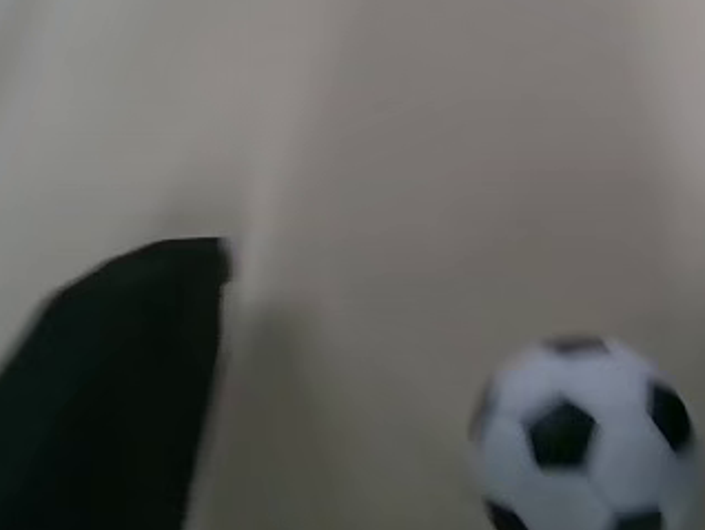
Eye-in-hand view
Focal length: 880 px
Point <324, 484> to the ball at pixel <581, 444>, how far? Roughly 3.0 cm.
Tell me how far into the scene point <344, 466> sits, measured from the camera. Roughly 9.8 cm.
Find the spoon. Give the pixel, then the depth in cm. I can't find the spoon in this picture.
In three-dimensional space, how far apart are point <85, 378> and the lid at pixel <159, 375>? I'd need a view that shows the lid, and this one doesn't.
